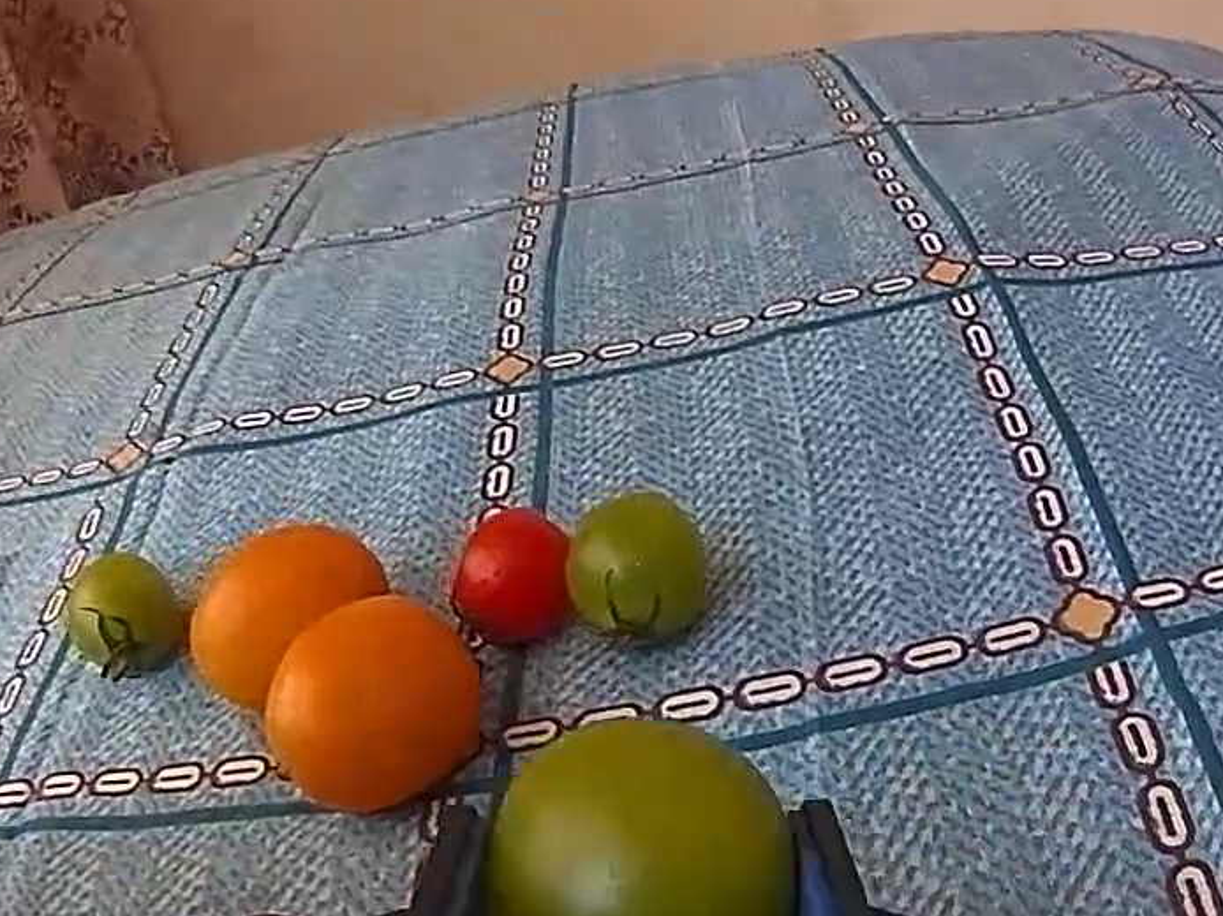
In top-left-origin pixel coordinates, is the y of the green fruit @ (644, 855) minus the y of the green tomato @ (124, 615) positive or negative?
positive
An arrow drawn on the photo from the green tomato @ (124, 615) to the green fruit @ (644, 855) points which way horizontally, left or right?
right
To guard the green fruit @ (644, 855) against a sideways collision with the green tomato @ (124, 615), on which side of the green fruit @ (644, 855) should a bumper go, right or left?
left
